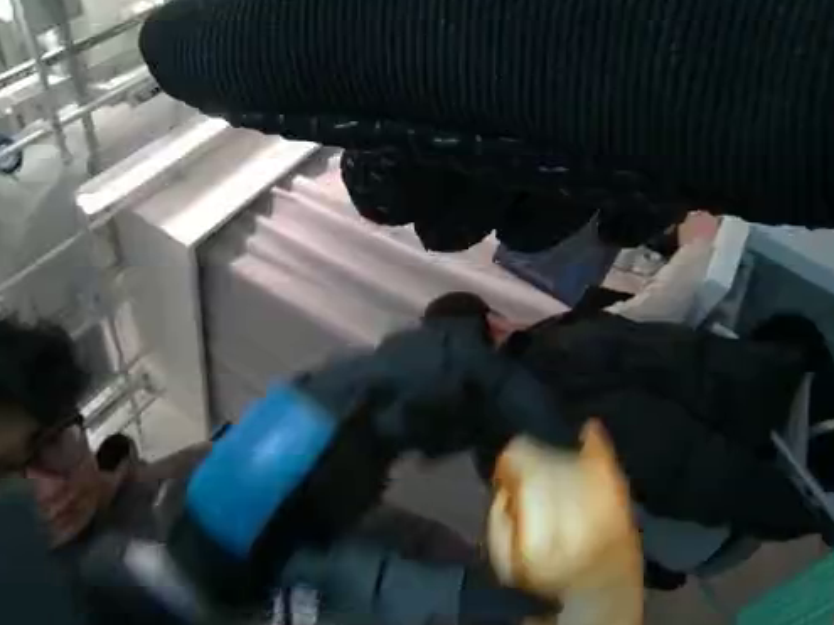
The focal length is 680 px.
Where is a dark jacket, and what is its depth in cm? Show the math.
Location: (688, 401)
Edge pixels: (637, 502), (672, 325)
Size in pixels = √((672 - 637)² + (502 - 325)²) = 180 px
True size ≈ 31.0 cm
Depth = focal length · true size / size in pixels = 680 · 31.0 / 180 = 117.1 cm
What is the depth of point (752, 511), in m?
1.107
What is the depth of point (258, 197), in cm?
321.3
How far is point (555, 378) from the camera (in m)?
1.251
